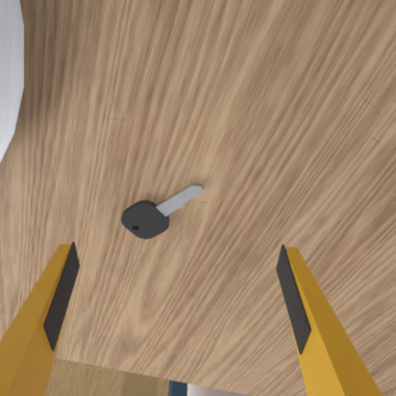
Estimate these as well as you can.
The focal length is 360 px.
camera range to the key at x=157, y=214 (meters) ... 0.19
point x=272, y=71 z-depth (meters) ... 0.14
depth at point x=368, y=280 (meters) ... 0.22
depth margin point x=210, y=378 over point x=132, y=292 (meters) ... 0.08
point x=12, y=283 or point x=301, y=64 farther away ... point x=12, y=283
